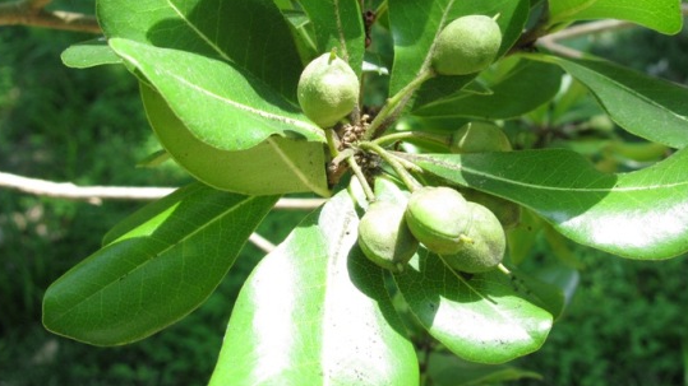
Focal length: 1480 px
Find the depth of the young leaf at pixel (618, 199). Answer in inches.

12.1 inches

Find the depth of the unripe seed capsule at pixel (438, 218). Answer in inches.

11.3 inches

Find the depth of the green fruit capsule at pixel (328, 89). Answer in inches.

11.7 inches

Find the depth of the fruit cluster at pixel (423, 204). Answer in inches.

11.4 inches

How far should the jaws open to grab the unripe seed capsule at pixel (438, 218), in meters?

0.012 meters

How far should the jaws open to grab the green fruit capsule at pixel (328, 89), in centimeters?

1.3 centimeters

